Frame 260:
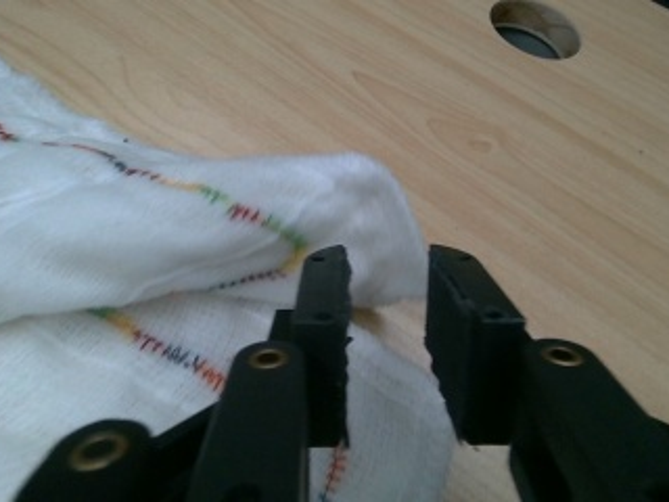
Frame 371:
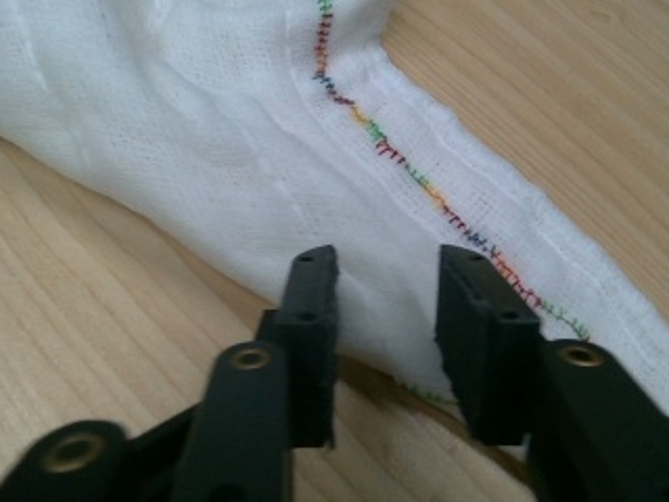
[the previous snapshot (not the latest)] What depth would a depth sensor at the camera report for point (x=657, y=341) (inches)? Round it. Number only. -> 6
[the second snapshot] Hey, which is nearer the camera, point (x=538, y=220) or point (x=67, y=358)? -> point (x=67, y=358)
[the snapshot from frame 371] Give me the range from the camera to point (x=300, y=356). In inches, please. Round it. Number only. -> 3
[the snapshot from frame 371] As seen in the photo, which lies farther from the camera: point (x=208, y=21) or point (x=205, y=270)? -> point (x=208, y=21)
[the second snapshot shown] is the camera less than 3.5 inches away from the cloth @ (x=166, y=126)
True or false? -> false
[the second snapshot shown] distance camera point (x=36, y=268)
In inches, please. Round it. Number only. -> 4
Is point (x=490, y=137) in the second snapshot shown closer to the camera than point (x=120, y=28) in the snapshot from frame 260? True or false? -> true
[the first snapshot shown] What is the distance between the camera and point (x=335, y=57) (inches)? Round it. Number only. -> 8
